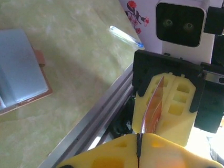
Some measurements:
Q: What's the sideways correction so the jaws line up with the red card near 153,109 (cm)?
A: right by 1.0 cm
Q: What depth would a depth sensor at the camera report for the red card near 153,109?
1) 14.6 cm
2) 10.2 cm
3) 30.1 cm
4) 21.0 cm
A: 1) 14.6 cm
